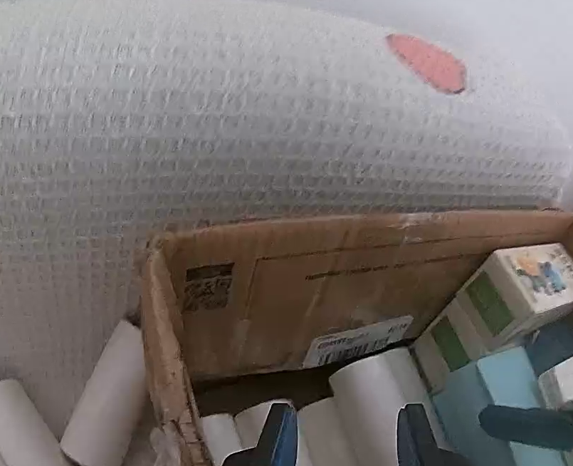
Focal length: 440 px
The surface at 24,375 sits 27 centimeters from the camera.
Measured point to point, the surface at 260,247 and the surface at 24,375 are 22 centimeters apart.
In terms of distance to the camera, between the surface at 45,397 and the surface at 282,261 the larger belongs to the surface at 45,397.
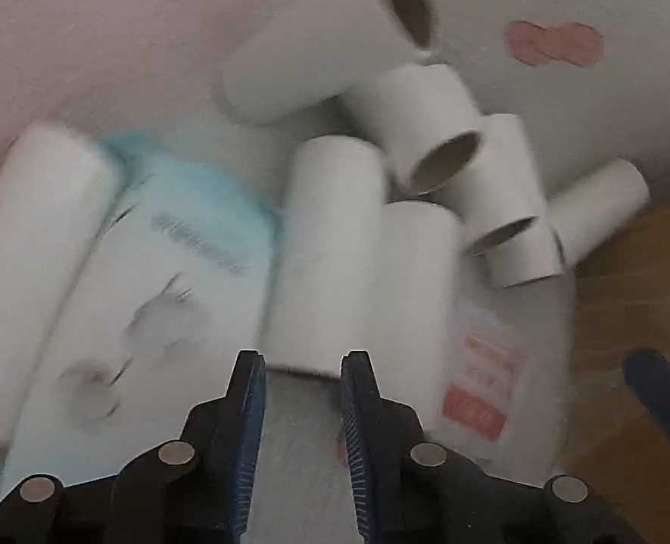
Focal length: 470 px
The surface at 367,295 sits 19 centimeters from the camera.
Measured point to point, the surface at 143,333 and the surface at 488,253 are 20 centimeters apart.
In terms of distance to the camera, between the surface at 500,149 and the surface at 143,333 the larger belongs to the surface at 500,149.
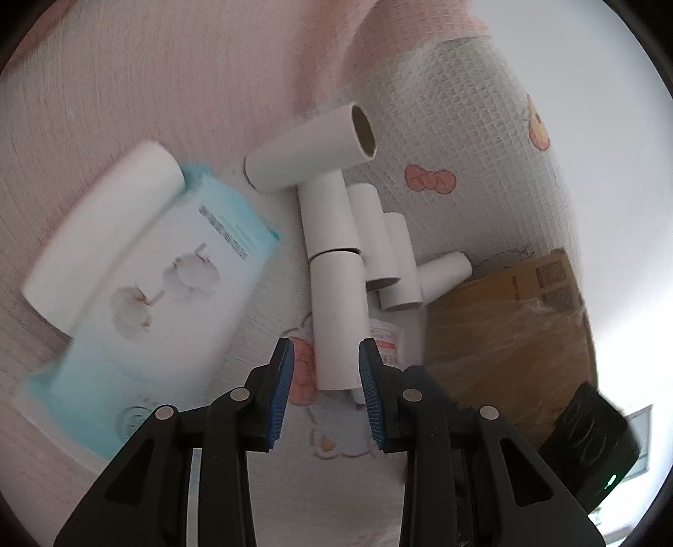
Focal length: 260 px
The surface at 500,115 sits 17 centimeters from the camera.
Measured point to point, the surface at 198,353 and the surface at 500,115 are 30 centimeters apart.
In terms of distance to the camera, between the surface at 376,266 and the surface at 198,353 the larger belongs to the surface at 376,266.
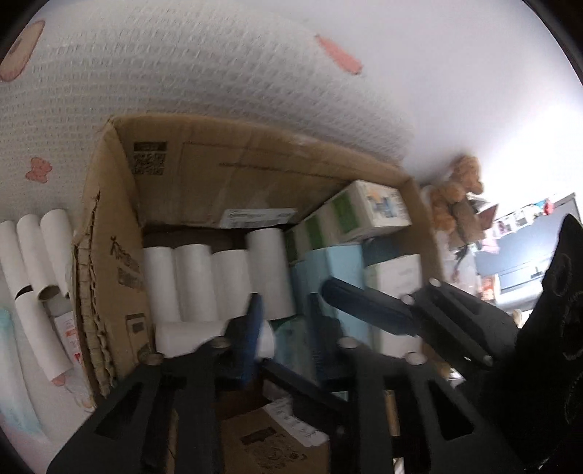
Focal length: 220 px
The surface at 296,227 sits 27 centimeters from the camera.
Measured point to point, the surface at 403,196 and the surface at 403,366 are 23 centimeters apart.
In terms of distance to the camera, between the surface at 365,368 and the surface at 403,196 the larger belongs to the surface at 403,196.
